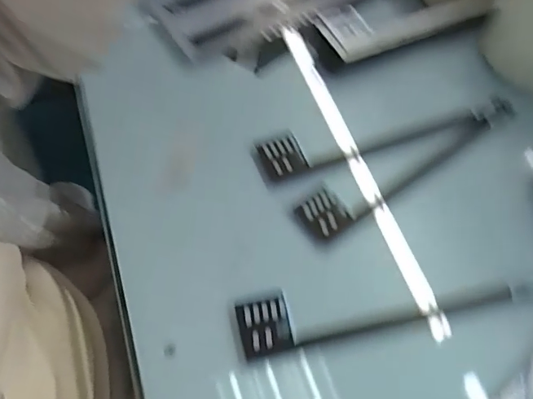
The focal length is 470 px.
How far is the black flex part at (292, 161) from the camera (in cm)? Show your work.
Endpoints: (259, 164), (503, 98)
Actual span: about 21.2 cm
Span in pixels = sqrt((503 - 259)^2 + (164 - 98)^2) = 253 px
Depth = focal length * actual span / span in pixels = 470 * 21.2 / 253 = 39.4 cm
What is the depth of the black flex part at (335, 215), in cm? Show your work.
Endpoints: (305, 228), (498, 97)
Actual span: about 19.0 cm
Span in pixels = sqrt((498 - 305)^2 + (228 - 97)^2) = 233 px
Depth = focal length * actual span / span in pixels = 470 * 19.0 / 233 = 38.3 cm
